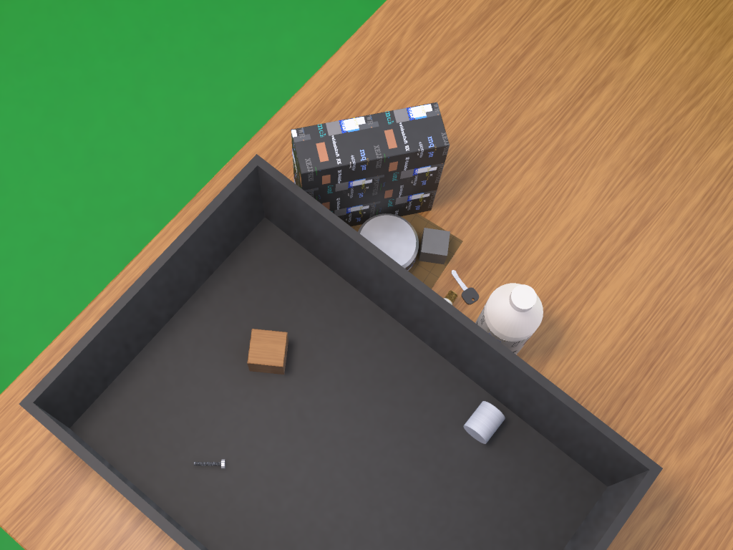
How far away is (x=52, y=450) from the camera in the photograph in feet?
4.03

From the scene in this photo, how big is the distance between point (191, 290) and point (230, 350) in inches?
3.74

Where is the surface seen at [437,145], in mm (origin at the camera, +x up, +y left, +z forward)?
(155, -85, 1161)

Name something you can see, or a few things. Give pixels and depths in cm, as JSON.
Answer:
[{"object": "cylinder", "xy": [484, 422], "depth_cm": 122.6}, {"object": "key", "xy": [467, 291], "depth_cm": 131.9}]

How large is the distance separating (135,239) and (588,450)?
128.1 cm

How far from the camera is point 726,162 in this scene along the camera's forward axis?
140.3cm

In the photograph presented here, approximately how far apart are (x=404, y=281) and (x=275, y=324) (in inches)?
8.92

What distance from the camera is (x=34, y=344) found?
2.07 metres

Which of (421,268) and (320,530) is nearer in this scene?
(320,530)

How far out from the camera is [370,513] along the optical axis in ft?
4.00

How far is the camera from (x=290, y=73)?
2303 mm

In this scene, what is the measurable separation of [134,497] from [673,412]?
699mm

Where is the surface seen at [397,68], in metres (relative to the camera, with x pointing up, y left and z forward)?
(0.304, -0.046, 1.428)

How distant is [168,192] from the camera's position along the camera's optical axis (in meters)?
2.19

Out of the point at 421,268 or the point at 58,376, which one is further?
the point at 421,268

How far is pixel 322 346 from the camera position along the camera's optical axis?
50.59 inches

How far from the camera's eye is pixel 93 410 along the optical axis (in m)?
1.24

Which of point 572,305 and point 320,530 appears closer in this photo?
point 320,530
